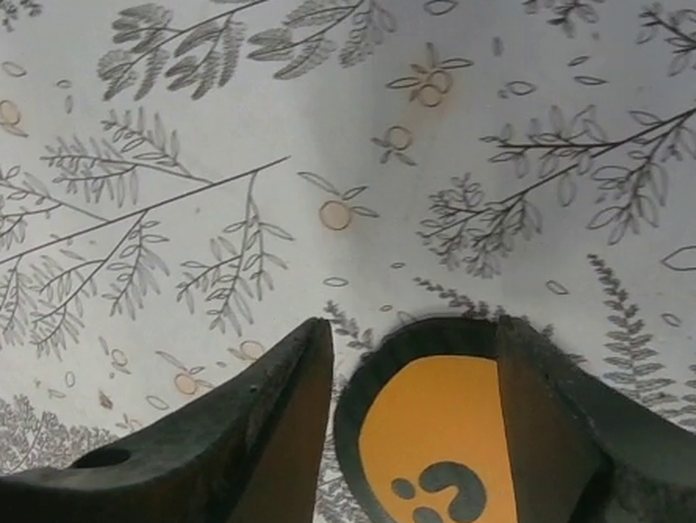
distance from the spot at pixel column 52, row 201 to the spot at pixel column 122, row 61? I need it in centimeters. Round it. Approximately 6 cm
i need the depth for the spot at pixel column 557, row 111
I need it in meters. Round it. Approximately 0.14 m
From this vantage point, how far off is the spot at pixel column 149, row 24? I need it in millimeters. Approximately 173 mm
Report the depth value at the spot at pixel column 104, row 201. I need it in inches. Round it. Approximately 8 in
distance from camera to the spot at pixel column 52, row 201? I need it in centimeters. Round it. Approximately 22 cm
